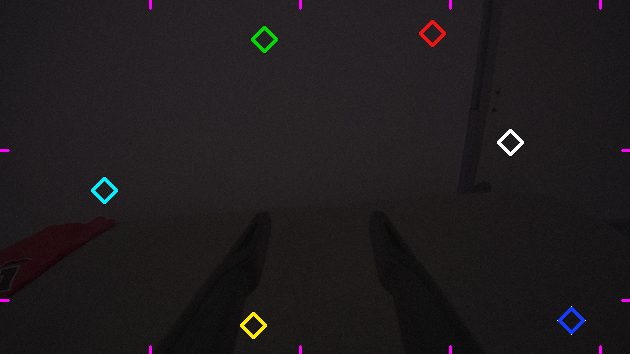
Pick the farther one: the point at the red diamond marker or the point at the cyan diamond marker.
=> The point at the cyan diamond marker, by depth.
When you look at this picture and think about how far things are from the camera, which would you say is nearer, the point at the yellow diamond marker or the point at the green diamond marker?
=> I'd say the point at the yellow diamond marker.
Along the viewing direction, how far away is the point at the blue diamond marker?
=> Estimated at 19.9 centimeters.
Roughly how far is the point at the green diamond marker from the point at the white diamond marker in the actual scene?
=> It comes to 57.2 centimeters.
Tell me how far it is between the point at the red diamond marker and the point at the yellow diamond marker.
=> That's roughly 51.8 centimeters.
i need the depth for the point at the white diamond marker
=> Approximately 54.1 centimeters.
